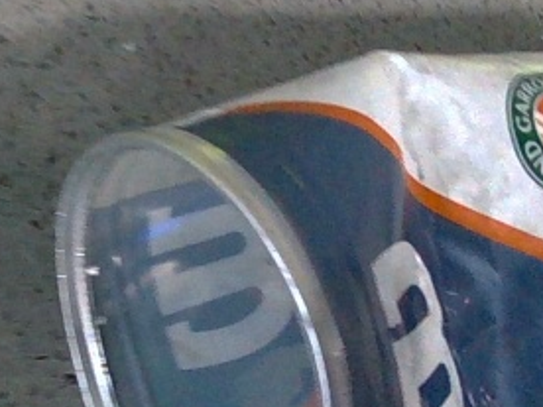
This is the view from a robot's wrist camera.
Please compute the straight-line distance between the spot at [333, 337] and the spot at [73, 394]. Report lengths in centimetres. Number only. 6.8
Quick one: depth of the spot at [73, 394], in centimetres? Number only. 14.8
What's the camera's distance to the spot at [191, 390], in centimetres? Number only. 15.5
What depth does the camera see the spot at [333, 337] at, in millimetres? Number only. 102
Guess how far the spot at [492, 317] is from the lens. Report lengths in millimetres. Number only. 135
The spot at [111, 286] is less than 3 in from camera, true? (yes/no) No
